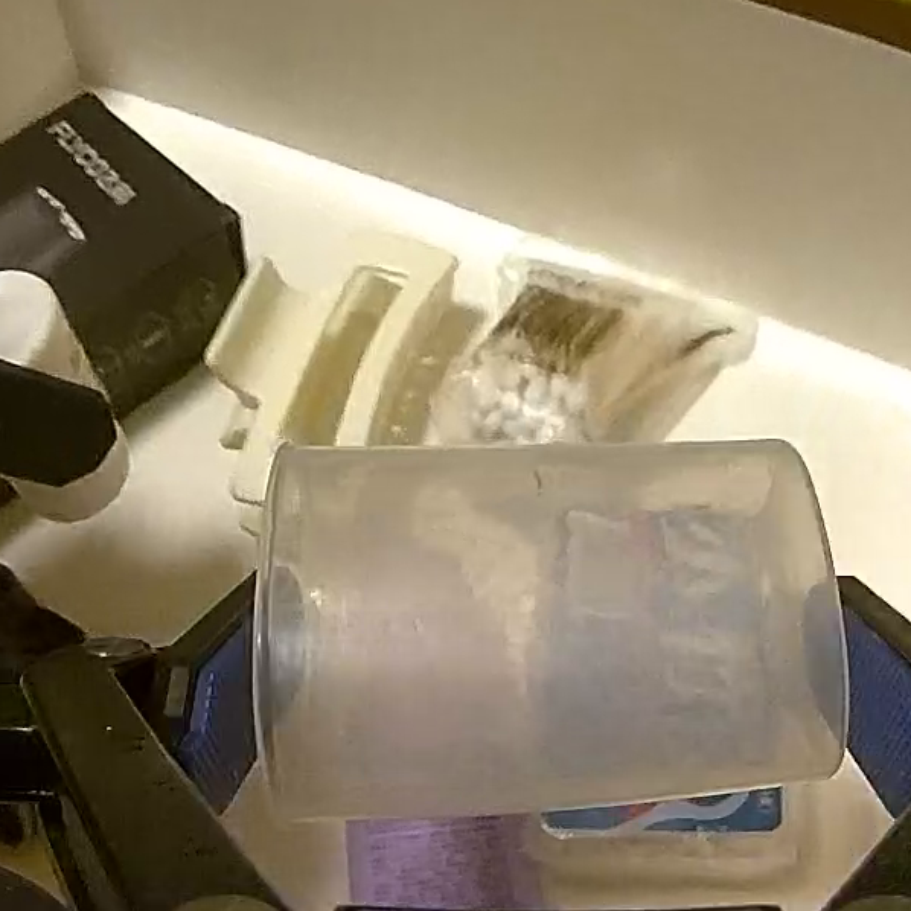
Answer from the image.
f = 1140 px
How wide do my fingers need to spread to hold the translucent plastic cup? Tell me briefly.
Best guess: 4.3 cm.

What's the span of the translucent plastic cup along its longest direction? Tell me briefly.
It's about 6.4 cm long.

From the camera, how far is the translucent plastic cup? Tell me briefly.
About 12.1 cm.

